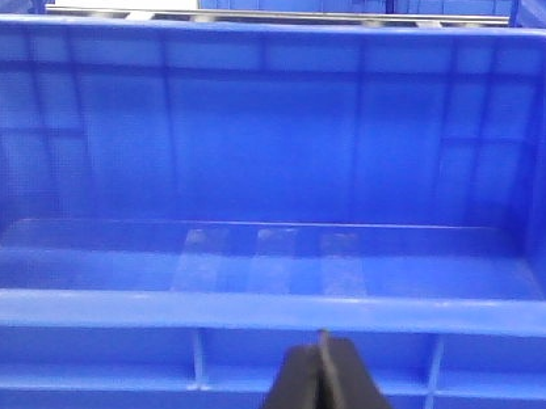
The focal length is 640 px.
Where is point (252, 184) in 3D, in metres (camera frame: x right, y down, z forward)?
(-0.015, -0.015, 0.484)

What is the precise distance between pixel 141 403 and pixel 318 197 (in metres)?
0.302

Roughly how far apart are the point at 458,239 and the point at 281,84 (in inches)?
6.91

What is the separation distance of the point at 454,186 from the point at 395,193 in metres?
0.044

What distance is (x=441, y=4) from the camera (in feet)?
4.668

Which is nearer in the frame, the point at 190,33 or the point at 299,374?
the point at 299,374

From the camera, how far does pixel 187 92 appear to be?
454 mm

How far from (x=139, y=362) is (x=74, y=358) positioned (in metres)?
0.019

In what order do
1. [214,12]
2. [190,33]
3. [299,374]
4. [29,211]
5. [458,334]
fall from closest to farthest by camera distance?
[299,374], [458,334], [190,33], [29,211], [214,12]

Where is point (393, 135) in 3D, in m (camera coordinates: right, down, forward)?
(0.086, -0.050, 0.458)

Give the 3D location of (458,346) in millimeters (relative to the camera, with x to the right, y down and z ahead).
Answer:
(54, 42, 184)

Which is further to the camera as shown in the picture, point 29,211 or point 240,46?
point 29,211

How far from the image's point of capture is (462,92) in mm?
440

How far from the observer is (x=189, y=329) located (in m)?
0.184

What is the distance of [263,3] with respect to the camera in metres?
1.254

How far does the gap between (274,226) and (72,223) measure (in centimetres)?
15.4

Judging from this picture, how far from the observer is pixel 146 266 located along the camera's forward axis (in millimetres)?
459

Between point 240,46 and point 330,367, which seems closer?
point 330,367

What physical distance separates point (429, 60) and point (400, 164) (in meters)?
0.078

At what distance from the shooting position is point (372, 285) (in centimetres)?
43.4

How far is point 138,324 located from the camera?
6.89 inches

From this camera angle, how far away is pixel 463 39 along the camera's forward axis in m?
0.424

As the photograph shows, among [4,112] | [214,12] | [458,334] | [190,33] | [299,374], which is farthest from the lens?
[214,12]
